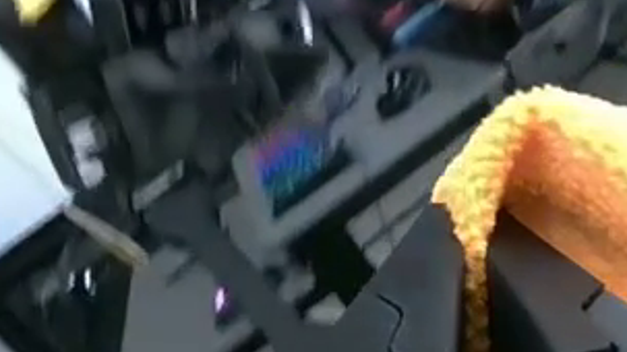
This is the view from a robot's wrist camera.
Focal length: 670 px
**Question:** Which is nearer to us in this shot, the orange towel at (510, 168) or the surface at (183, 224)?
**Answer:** orange towel at (510, 168)

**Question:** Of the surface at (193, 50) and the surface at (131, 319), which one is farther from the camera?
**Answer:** surface at (131, 319)

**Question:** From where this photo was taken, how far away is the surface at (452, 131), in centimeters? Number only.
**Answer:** 105.3

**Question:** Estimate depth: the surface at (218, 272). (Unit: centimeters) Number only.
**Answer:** 72.9

